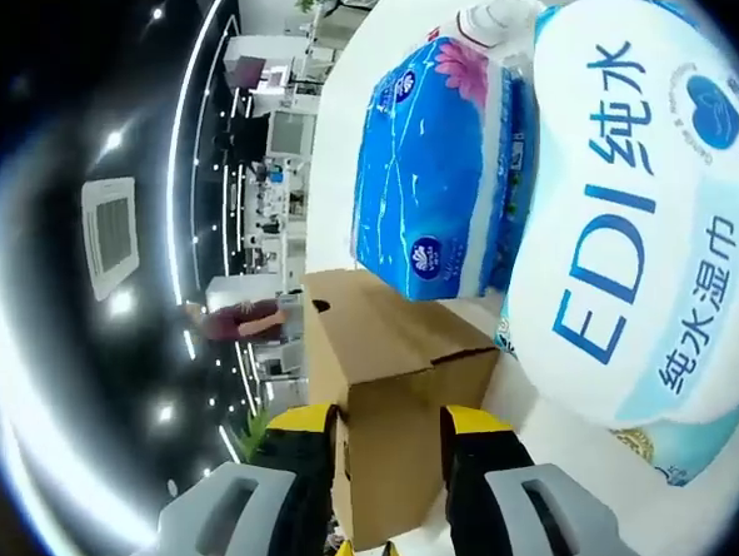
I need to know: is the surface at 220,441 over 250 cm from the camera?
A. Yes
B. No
A
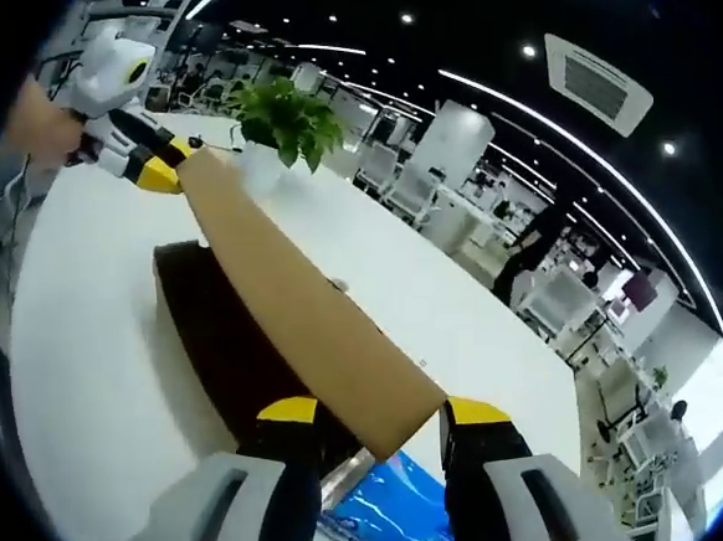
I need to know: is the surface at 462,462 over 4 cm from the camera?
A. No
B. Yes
B
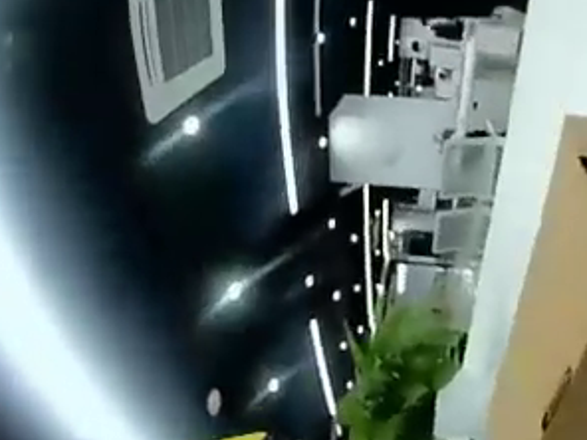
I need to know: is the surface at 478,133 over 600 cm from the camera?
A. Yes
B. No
B
